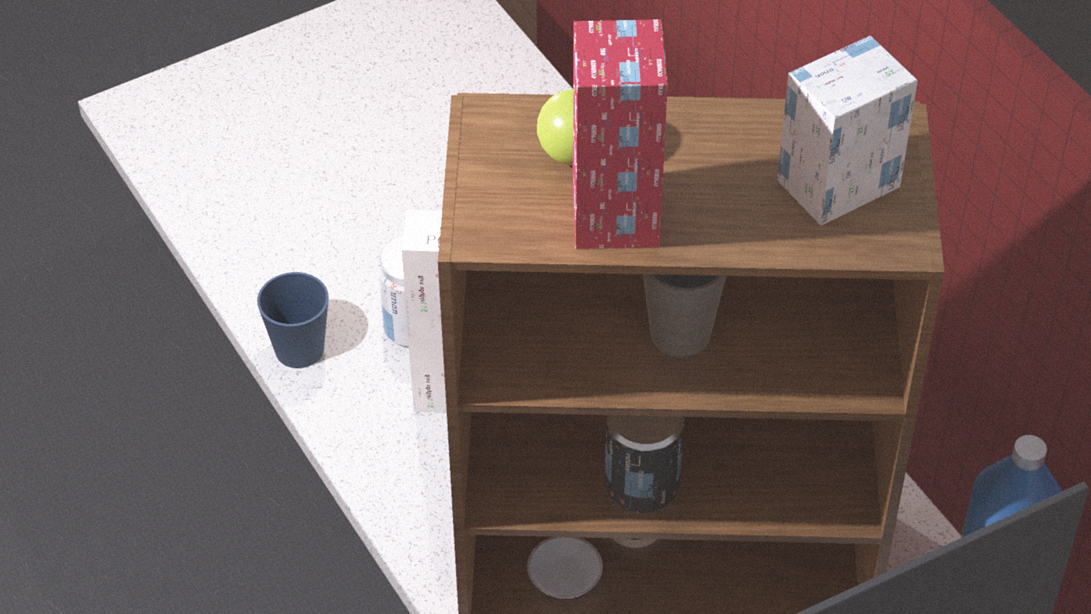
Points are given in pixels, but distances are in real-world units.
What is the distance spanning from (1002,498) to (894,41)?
537mm

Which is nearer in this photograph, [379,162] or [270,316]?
[270,316]

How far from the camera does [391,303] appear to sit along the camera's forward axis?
2608 millimetres

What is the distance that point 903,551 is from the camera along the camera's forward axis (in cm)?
247.7

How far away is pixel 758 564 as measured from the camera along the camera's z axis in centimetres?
245.4

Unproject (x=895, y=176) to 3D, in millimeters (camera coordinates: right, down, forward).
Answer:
(301, -113, 1989)

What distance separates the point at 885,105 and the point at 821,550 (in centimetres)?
70.3

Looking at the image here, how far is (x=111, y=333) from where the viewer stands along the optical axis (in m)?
3.522

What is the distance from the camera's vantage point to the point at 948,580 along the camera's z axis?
6.450 ft

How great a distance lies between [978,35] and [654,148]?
22.90 inches

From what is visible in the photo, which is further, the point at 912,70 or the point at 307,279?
the point at 307,279

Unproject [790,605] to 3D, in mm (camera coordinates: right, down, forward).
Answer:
(257, 313, 2420)

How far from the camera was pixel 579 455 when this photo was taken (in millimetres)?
2305

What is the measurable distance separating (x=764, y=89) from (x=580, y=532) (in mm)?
747

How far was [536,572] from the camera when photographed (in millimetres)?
2435

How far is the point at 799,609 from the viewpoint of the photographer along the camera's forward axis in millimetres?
2416

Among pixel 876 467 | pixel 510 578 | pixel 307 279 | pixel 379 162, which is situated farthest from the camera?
pixel 379 162

